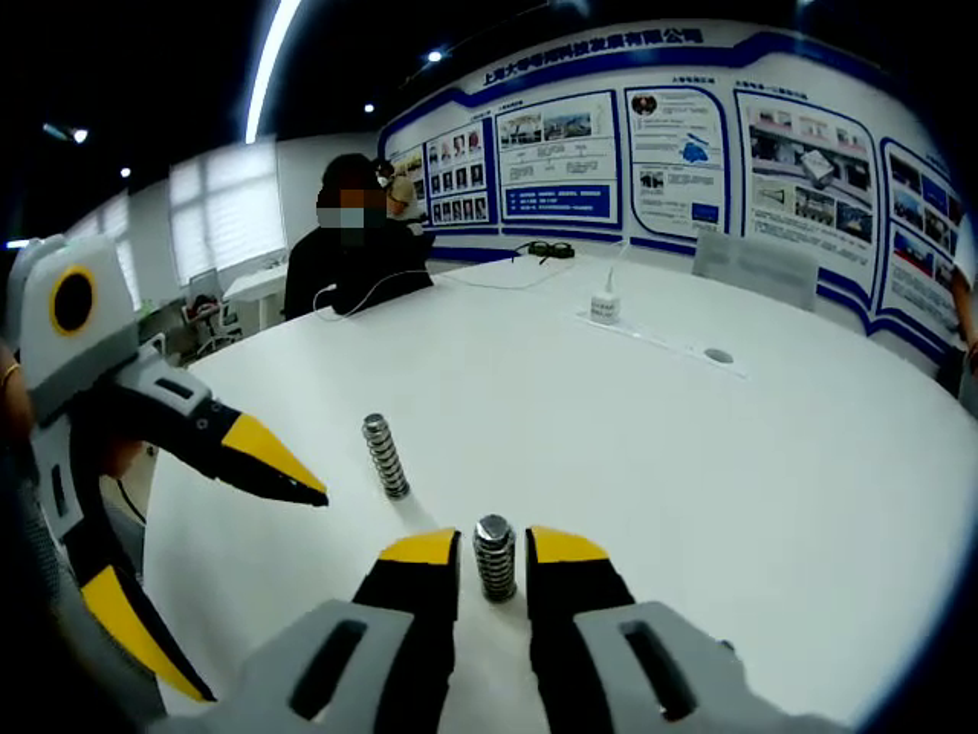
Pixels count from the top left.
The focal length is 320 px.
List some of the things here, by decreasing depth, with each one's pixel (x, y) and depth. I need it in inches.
1. white glue bottle: [605, 305], 16.0 in
2. metal spring: [378, 435], 6.5 in
3. metal spring: [494, 540], 4.0 in

